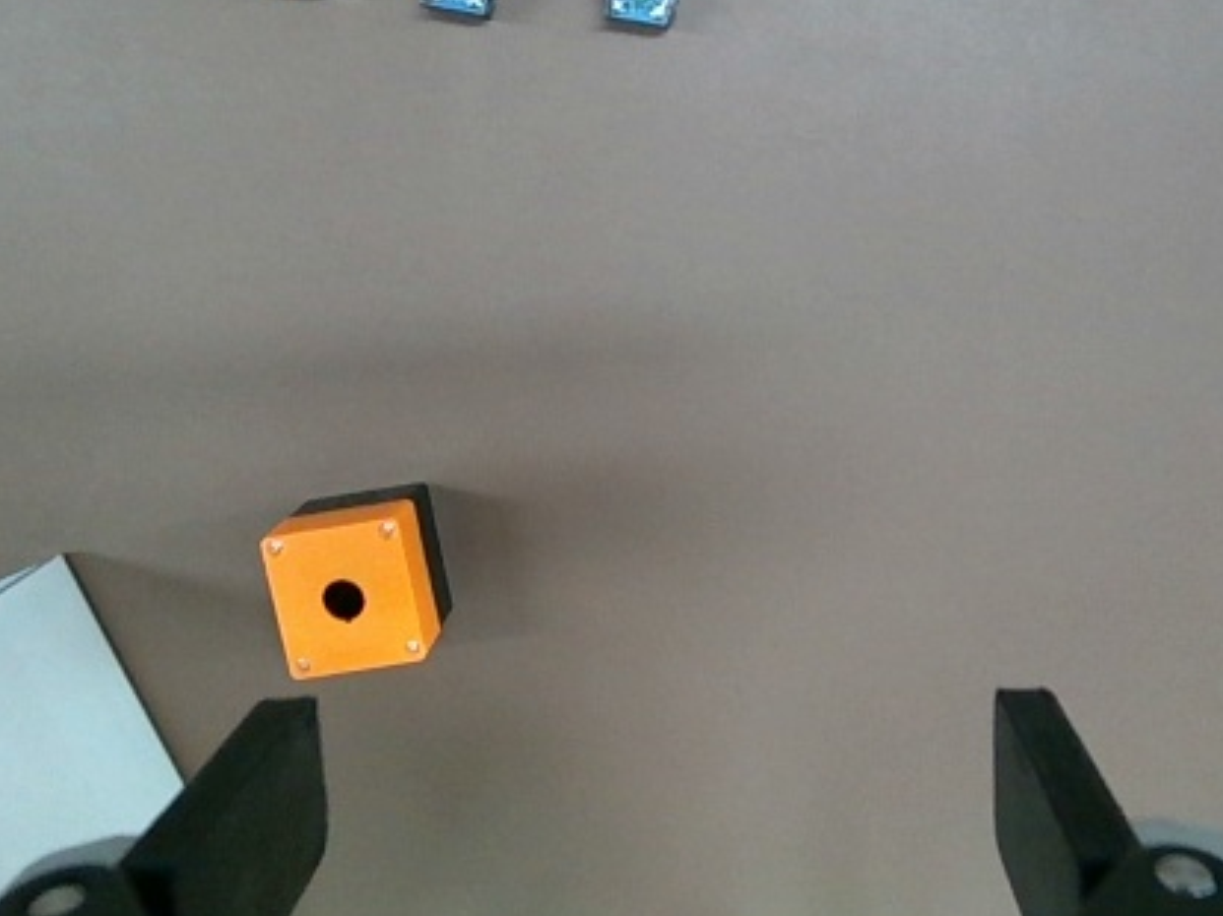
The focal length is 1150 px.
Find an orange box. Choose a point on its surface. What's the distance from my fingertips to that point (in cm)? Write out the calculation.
Where the fingertips would meet: pixel (658, 713), depth ≈ 16.4 cm
Orange box: pixel (355, 559), depth ≈ 58.3 cm
Ahead = object depth - fingertip depth = 58.3 - 16.4 = 41.9 cm
Right of the fingertips ≈ -18.2 cm
Down from the fingertips ≈ 7.5 cm
Straight-line distance = √(ahead² + right² + down²) = √(41.9² + (-18.2)² + 7.5²) = 46.3 cm
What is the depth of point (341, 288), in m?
0.62
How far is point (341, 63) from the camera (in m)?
0.61
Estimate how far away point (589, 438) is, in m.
0.64
